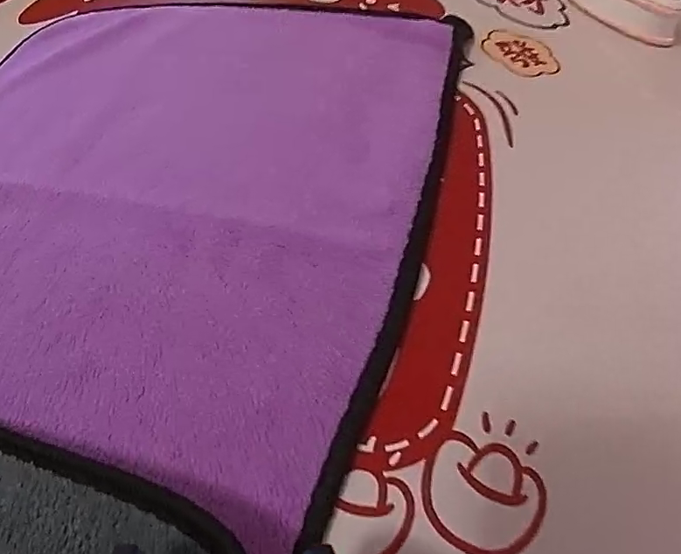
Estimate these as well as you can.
Prompt: Work out whether point (46, 104) or point (156, 254) is the more distant one.
Response: point (46, 104)

Prompt: depth check: point (18, 287) vs point (657, 255), which is farther
Response: point (657, 255)

Prompt: Find out if point (333, 441) is farther than 8 cm from the camera
Response: yes

Prompt: Can you measure point (149, 206) to point (492, 298)?
Response: roughly 14.0 cm

Prompt: Quick check: how far is point (657, 255) from point (18, 287)?
Response: roughly 27.7 cm

Prompt: How far away from the viewer does point (149, 206) sit?
Response: roughly 21.1 cm

Prompt: Range to point (492, 298)?
Response: roughly 19.6 cm

